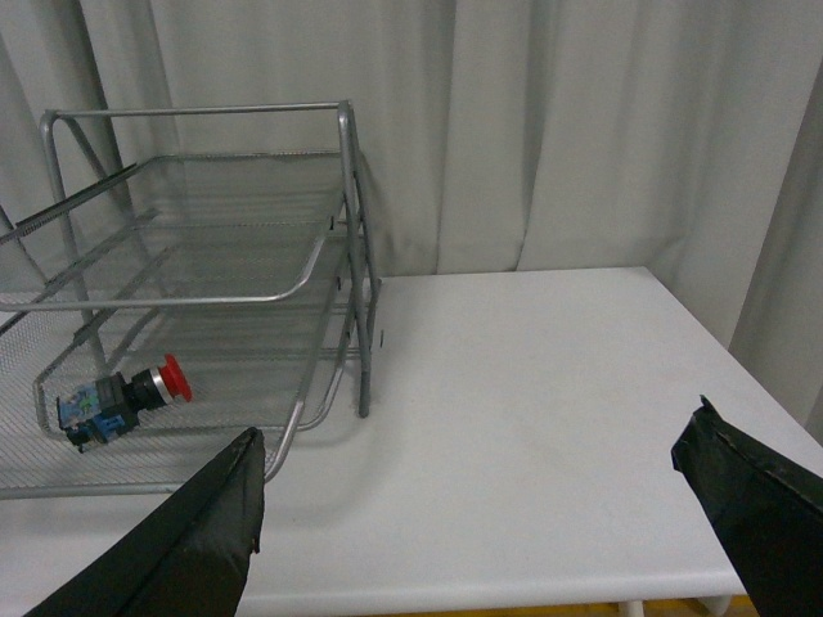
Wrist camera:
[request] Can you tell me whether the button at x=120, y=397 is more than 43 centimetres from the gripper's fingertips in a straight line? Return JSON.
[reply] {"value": false}
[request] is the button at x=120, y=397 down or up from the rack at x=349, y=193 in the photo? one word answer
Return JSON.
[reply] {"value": "down"}
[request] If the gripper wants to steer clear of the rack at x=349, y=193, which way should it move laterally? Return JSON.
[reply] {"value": "right"}
